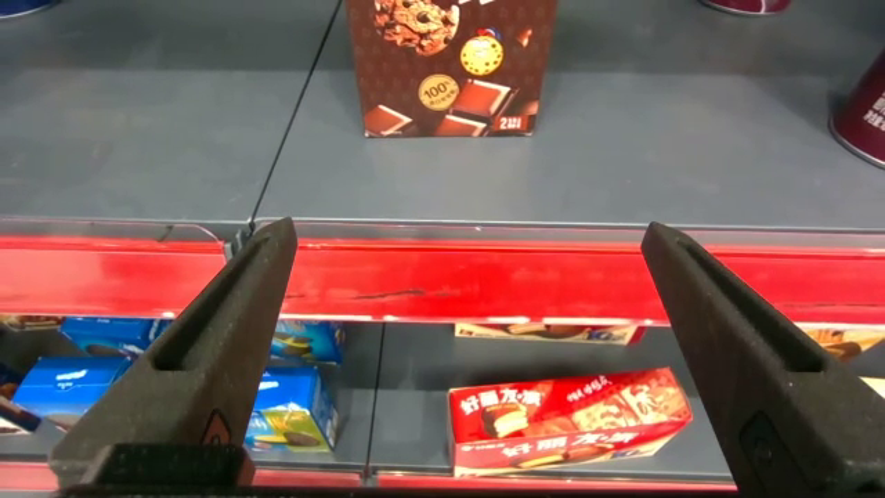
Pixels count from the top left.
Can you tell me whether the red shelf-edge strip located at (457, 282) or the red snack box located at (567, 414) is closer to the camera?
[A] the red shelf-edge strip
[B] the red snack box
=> A
